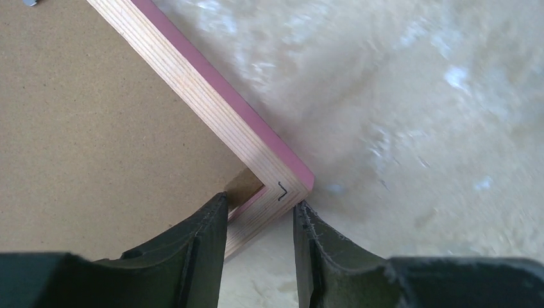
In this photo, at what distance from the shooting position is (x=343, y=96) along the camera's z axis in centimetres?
13.1

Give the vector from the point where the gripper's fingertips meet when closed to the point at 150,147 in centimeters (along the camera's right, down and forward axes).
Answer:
(-6.0, -2.9, 0.1)

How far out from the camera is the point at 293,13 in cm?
12.4

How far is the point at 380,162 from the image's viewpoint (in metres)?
0.138

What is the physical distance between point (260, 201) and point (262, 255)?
1.80 inches

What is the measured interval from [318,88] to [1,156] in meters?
0.204

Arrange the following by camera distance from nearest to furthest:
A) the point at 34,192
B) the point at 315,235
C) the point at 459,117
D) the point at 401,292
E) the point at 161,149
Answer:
the point at 401,292 < the point at 315,235 < the point at 459,117 < the point at 161,149 < the point at 34,192

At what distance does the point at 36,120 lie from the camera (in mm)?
159

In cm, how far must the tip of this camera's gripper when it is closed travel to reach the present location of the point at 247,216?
1.1

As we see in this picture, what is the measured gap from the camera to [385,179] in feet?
0.459

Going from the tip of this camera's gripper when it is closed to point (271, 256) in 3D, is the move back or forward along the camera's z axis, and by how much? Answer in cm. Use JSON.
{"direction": "forward", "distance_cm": 2.2}

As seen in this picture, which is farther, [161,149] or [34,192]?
[34,192]

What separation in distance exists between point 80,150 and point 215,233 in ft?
0.362

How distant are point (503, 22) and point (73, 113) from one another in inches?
8.29

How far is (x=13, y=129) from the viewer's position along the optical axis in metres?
0.165

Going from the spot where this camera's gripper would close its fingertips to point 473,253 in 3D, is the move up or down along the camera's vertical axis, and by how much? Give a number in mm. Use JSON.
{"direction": "down", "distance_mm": 26}

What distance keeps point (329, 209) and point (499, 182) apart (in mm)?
82

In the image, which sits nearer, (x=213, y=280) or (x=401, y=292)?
(x=401, y=292)

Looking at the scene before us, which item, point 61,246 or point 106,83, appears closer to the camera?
point 106,83

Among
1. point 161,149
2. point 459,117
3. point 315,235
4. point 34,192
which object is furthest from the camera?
point 34,192

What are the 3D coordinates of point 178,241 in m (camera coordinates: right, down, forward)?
(-0.030, 0.026, 0.084)

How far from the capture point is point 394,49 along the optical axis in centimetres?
12.1

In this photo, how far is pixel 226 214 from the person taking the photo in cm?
13.2

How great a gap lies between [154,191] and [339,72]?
12.0 centimetres

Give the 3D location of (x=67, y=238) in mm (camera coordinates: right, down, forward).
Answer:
(-142, 56, 185)

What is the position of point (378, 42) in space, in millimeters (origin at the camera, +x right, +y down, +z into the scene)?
(45, -50, 121)

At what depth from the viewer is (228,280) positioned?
0.600 feet
